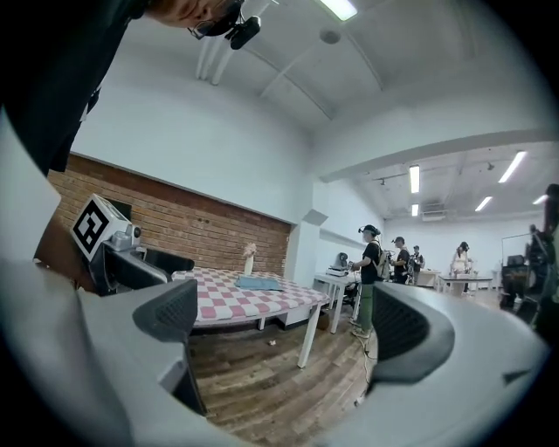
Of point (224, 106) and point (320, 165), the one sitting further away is point (320, 165).
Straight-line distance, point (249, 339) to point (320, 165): 2.38 metres.
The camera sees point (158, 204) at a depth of 0.92 metres.
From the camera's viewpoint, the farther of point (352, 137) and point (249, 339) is point (352, 137).
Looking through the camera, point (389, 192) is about 3.15 metres away.
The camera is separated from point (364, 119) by 1.30 metres.
